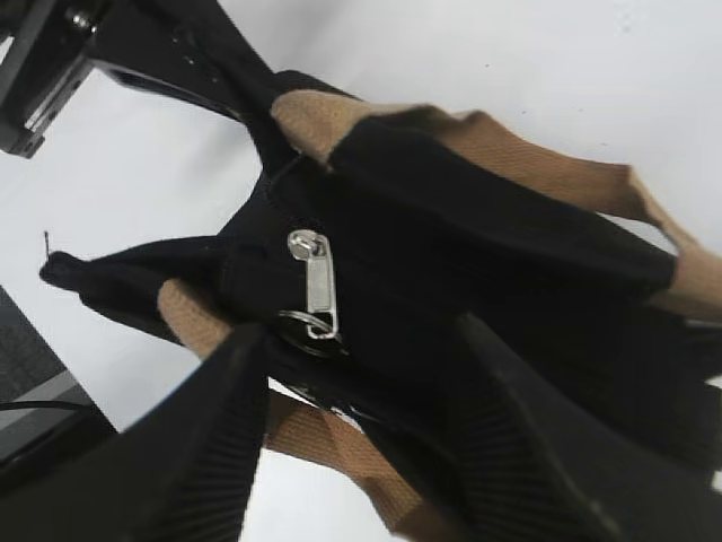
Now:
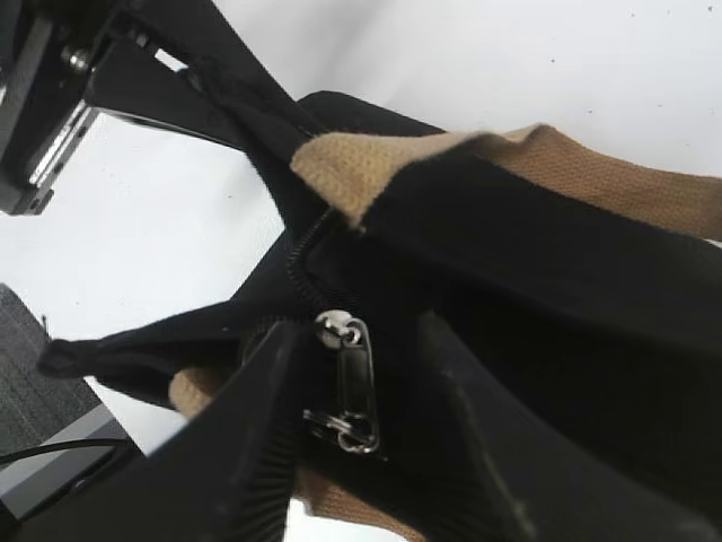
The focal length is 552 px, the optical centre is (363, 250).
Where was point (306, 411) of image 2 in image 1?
[281, 311]
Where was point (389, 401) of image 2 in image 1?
[344, 306]
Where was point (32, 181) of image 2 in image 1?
[27, 126]
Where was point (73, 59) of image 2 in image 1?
[76, 18]
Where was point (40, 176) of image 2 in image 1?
[35, 122]
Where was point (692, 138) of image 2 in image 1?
[606, 138]
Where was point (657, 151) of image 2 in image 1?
[577, 148]
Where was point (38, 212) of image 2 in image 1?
[30, 156]
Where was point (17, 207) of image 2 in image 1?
[14, 147]
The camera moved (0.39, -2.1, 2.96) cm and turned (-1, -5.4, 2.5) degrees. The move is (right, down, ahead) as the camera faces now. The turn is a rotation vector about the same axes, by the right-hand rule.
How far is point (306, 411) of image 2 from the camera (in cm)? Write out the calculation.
Match in image 1: (281, 311)
Lens distortion: small
With the camera's turn undone = (281, 311) rotated by (1, 5.4, -2.5) degrees = (336, 303)
Parallax in y = 303 - 411 = -108 px
Pixels from centre = 303 - 250 = 53 px
Depth = (focal length · move down - pixels from centre · move ahead) / parallax = (552 · (-2.1) - 53 · 2.96) / (-108) = (-1159.2 - 156.88) / (-108) = -1316.08 / (-108) = 12.2 cm
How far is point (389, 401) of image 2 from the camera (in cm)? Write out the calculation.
Match in image 1: (344, 306)
Lens distortion: small
With the camera's turn undone = (344, 306) rotated by (1, 5.4, -2.5) degrees = (398, 296)
Parallax in y = 296 - 401 = -105 px
Pixels from centre = 296 - 250 = 46 px
Depth = (focal length · move down - pixels from centre · move ahead) / parallax = (552 · (-2.1) - 46 · 2.96) / (-105) = (-1159.2 - 136.16) / (-105) = -1295.36 / (-105) = 12.3 cm
